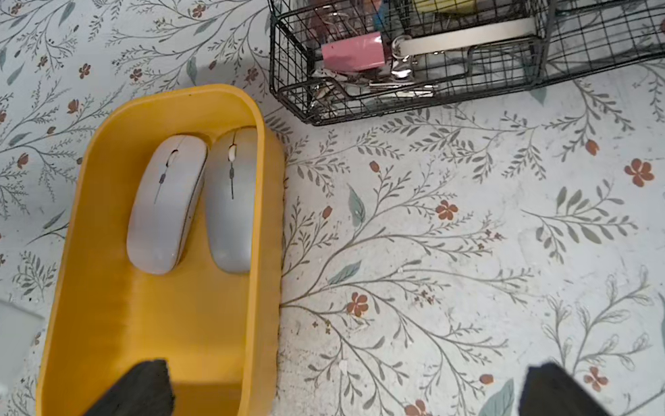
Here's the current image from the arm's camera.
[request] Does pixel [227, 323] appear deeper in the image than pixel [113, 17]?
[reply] Nope.
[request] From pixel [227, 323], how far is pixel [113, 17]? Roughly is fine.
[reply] 36 centimeters.
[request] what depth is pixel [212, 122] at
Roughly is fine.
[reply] 39 centimeters.
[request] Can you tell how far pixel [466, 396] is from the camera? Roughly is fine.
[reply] 31 centimeters.
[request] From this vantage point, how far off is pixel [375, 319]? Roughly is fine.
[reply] 34 centimeters.
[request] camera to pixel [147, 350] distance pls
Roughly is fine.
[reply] 40 centimeters.
